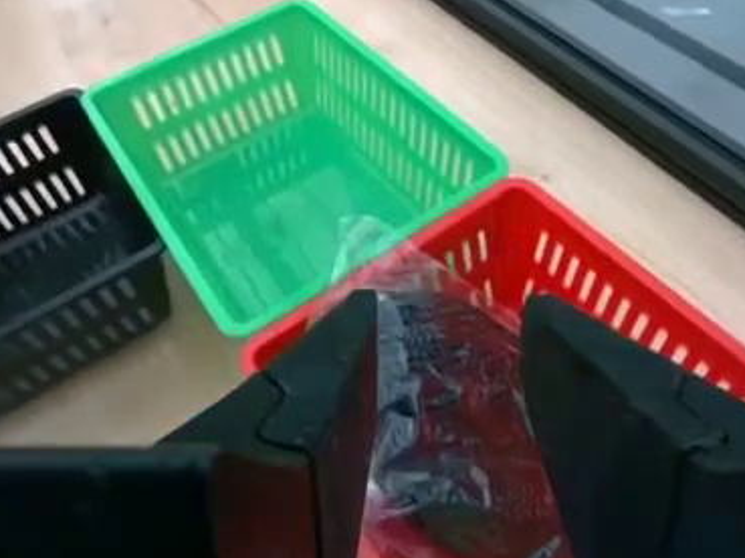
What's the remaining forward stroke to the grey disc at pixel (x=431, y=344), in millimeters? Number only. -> 66
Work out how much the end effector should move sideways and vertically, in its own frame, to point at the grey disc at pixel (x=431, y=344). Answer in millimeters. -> right 3, down 50
